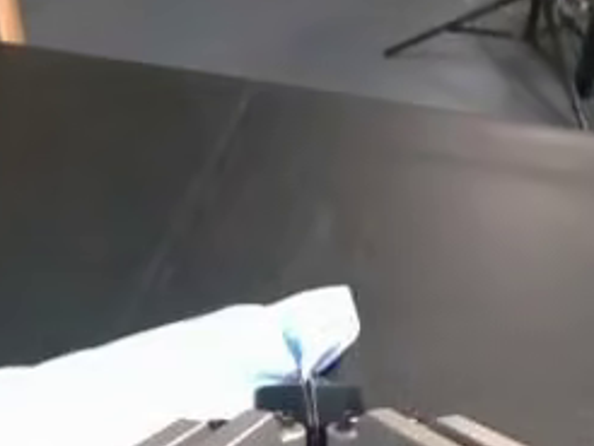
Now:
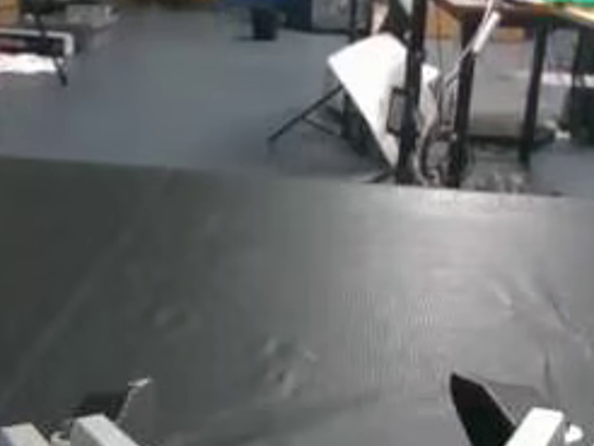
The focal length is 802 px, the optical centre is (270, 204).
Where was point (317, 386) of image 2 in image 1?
out of view
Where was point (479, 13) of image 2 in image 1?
out of view
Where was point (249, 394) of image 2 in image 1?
out of view
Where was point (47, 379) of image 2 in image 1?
out of view
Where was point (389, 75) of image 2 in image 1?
out of view
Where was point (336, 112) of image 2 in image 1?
out of view
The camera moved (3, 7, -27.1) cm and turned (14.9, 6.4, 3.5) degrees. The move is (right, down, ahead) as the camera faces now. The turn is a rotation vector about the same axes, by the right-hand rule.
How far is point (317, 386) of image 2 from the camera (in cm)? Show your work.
Match in image 1: out of view, so can't triangulate
Estimated depth: about 36.6 cm
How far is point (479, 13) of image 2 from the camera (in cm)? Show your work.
Match in image 1: out of view, so can't triangulate
Estimated depth: about 208.2 cm
